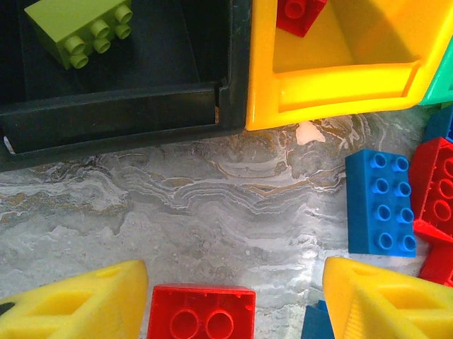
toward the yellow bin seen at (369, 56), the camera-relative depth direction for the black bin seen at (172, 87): farther
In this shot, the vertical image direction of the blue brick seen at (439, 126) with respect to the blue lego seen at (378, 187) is up.
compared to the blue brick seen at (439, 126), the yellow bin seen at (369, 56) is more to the left in this shot.
